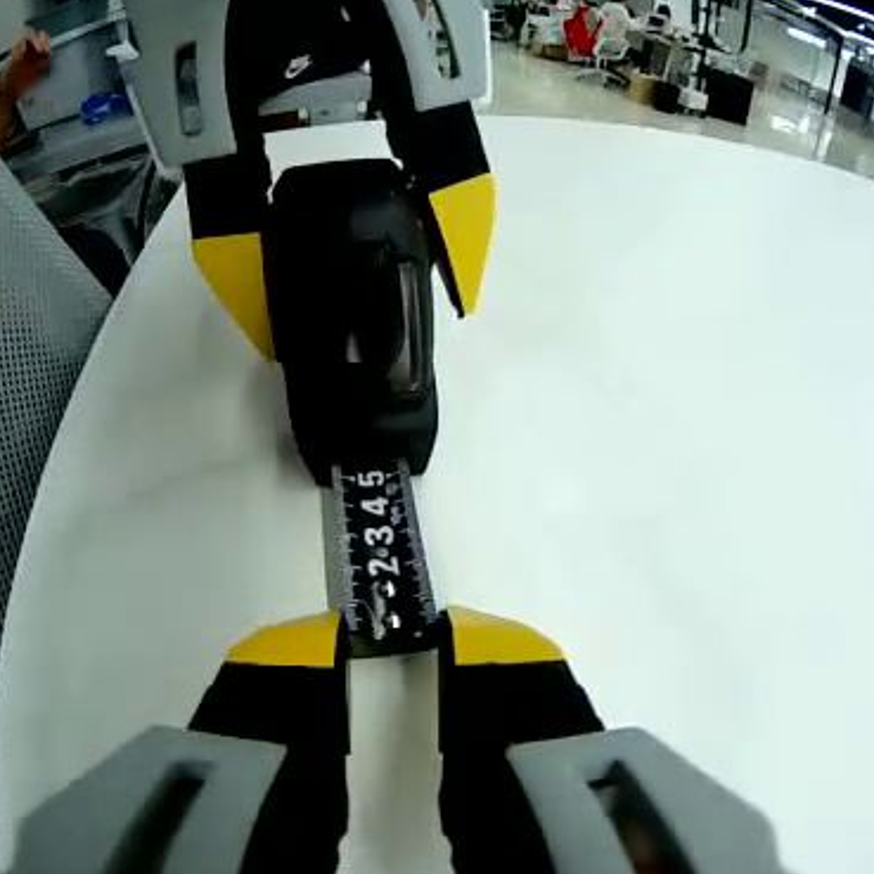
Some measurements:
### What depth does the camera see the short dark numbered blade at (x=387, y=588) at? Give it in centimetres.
11.8 cm.

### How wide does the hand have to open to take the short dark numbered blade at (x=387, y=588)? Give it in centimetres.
2.1 cm.

